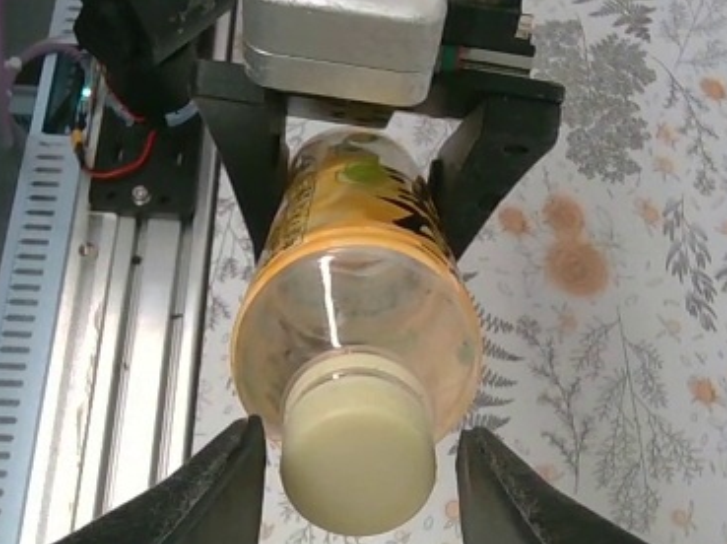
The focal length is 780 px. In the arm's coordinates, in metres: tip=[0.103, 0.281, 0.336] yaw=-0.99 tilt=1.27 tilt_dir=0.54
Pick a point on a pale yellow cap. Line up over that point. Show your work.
Pale yellow cap: at (357, 442)
Where the gripper would land: (359, 441)
Offset right in the picture ≈ 0.000 m
Offset up in the picture ≈ -0.002 m
Picture right, in the arm's axes = (cos(yaw), sin(yaw)) = (cos(-0.99), sin(-0.99)) = (0.549, -0.836)
Picture up, in the arm's axes = (-sin(yaw), cos(yaw)) = (0.836, 0.549)
Move = offset right × picture right + offset up × picture up = 0.000 × (0.549, -0.836) + (-0.002) × (0.836, 0.549) = (-0.002, -0.001) m
New position = tip + move = (0.103, 0.281) + (-0.002, -0.001) = (0.101, 0.280) m
Length of the move = √((-0.002)² + (-0.001)²) = 0.002 m
Lined up already (within 0.02 m)? 0.002 < 0.02, so yes
